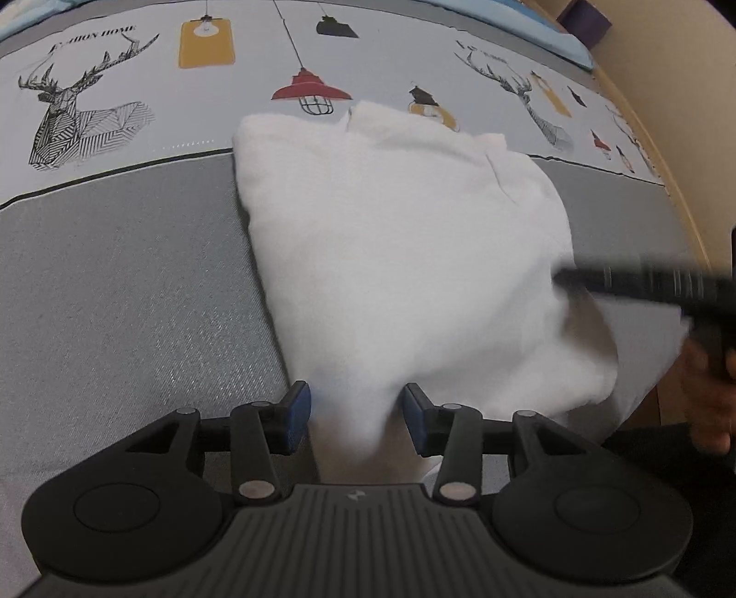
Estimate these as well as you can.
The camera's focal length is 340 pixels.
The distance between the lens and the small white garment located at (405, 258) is 19.2cm.
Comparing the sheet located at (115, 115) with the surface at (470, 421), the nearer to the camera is the surface at (470, 421).
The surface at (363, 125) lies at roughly 23.2cm from the camera.
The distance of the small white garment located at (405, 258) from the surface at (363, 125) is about 11.9cm.
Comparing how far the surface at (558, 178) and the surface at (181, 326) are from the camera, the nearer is the surface at (181, 326).
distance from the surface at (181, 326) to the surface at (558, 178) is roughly 47.2cm
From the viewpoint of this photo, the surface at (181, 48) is 25.1cm away.
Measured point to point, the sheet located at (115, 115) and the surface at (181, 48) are 12.1cm apart.
